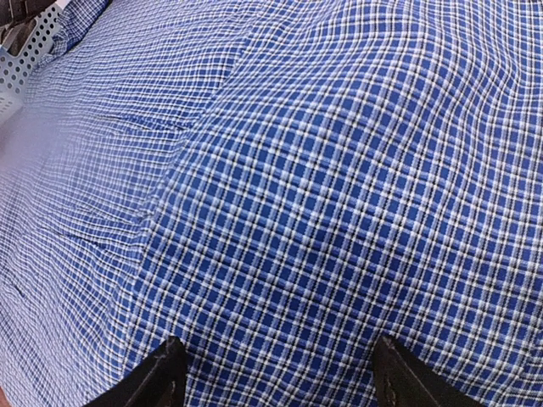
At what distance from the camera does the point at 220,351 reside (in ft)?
0.30

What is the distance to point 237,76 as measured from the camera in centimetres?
13.6

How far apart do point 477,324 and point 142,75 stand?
233mm

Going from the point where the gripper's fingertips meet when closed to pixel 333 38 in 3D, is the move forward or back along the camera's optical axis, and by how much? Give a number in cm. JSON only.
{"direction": "forward", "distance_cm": 2.1}

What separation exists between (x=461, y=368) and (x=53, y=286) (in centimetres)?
23.3

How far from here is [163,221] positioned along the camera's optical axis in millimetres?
101

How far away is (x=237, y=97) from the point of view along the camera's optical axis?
12.0 centimetres

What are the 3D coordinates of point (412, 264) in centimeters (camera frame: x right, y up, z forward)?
(4.6, -2.1, 8.8)

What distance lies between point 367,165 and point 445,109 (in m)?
0.04

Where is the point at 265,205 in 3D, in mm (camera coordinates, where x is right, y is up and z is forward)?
(-4, -1, 97)

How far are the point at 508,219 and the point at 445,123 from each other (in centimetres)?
4.3

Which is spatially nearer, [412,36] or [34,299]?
[412,36]

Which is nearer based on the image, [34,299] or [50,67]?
[34,299]

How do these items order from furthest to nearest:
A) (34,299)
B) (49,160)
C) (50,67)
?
(50,67) > (49,160) > (34,299)

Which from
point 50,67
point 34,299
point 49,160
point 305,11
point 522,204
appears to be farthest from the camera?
point 50,67

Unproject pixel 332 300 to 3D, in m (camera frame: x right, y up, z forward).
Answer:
(0.019, -0.033, 0.092)

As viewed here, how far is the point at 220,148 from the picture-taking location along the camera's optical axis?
3.98 inches

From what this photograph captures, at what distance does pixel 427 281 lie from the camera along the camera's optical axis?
0.09 m

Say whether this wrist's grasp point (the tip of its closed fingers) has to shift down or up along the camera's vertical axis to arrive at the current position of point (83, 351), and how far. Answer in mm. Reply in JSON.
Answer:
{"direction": "down", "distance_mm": 24}

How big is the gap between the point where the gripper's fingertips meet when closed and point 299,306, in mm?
20

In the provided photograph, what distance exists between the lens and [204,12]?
6.83 inches

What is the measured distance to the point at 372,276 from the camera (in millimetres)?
90

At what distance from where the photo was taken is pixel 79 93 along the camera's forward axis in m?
0.21

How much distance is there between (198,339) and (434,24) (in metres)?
0.15

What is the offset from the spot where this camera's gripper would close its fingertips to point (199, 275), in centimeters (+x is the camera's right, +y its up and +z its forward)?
(-2.8, 2.9, 0.5)

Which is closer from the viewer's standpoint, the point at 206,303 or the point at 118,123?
the point at 206,303

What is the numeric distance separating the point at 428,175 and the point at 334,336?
2.52 inches
